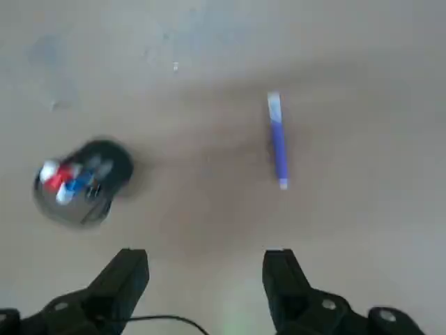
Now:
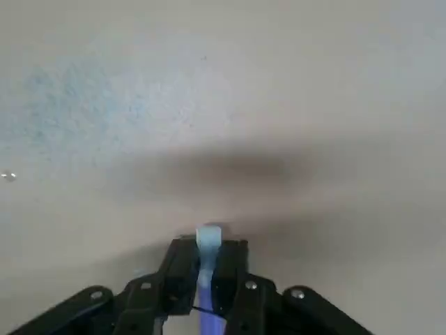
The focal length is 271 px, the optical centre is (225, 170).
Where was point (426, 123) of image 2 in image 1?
[395, 32]
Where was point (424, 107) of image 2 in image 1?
[395, 23]
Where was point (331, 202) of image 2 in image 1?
[339, 77]
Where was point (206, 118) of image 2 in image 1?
[279, 32]
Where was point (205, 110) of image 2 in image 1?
[279, 27]
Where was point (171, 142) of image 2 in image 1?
[260, 45]
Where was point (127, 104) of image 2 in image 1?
[239, 24]
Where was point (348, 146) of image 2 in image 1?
[351, 47]
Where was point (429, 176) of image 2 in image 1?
[392, 63]
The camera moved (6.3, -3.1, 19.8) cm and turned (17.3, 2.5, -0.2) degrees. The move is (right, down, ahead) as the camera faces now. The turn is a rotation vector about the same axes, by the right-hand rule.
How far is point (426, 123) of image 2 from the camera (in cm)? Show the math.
Same point in image 1: (395, 32)
Lens distortion: small
Corrected for the turn = (395, 32) rotated by (-17.3, -2.5, 0.2) degrees = (364, 126)
Disparity in x = 364 - 426 = -62 px
Pixels from centre = 364 - 225 = 139 px
Depth = (focal length * move right - pixels from centre * move ahead) / disparity = (271 * 6.3 - 139 * 19.8) / (-62) = (1707.3 - 2752.2) / (-62) = -1044.9 / (-62) = 16.9 cm
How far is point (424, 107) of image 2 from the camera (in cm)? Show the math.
Same point in image 1: (395, 23)
Lens distortion: small
Corrected for the turn = (395, 23) rotated by (-17.3, -2.5, 0.2) degrees = (363, 119)
Disparity in x = 363 - 424 = -61 px
Pixels from centre = 363 - 225 = 138 px
Depth = (focal length * move right - pixels from centre * move ahead) / disparity = (271 * 6.3 - 138 * 19.8) / (-61) = (1707.3 - 2732.4) / (-61) = -1025.1 / (-61) = 16.8 cm
